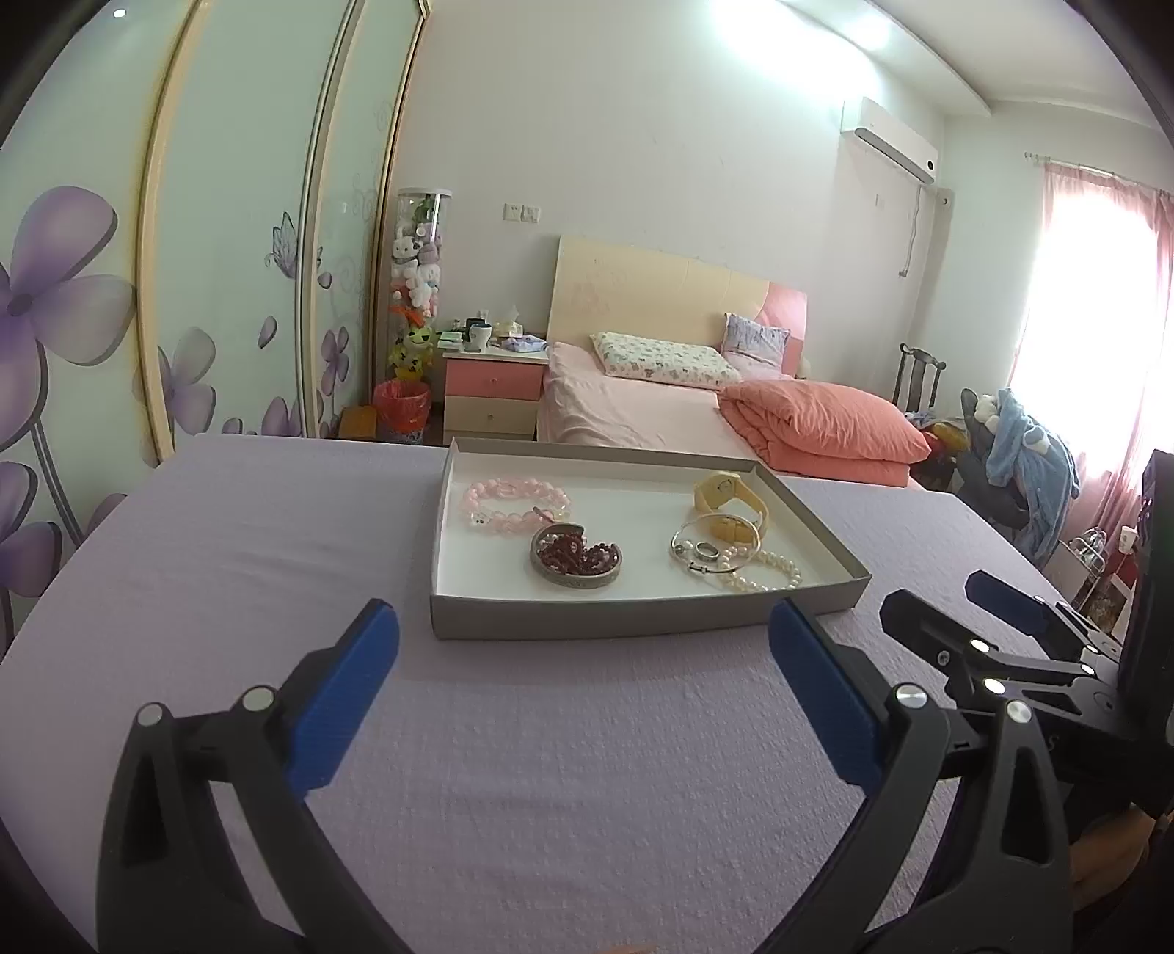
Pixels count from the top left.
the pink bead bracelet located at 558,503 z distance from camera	38.0 centimetres
